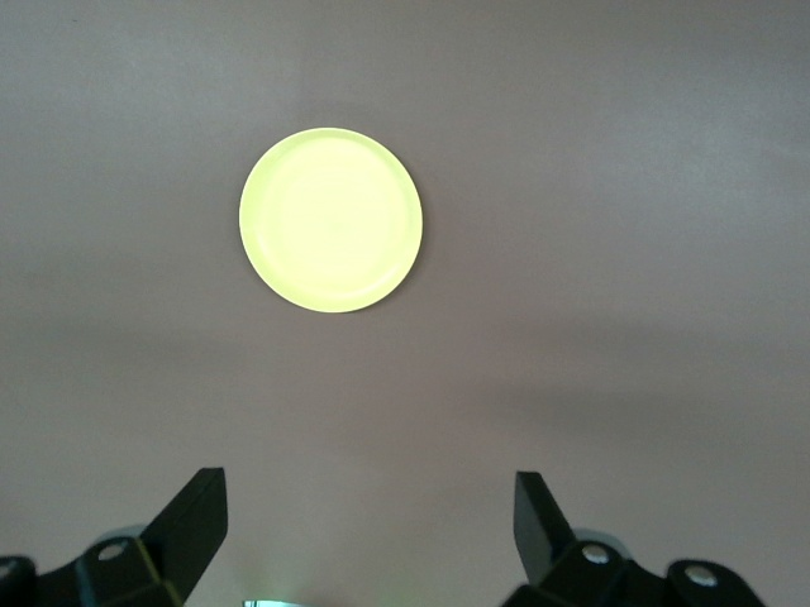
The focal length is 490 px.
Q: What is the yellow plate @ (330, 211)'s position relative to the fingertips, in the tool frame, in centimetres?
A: 6.6 cm to the left, then 11.6 cm up, then 36.0 cm forward
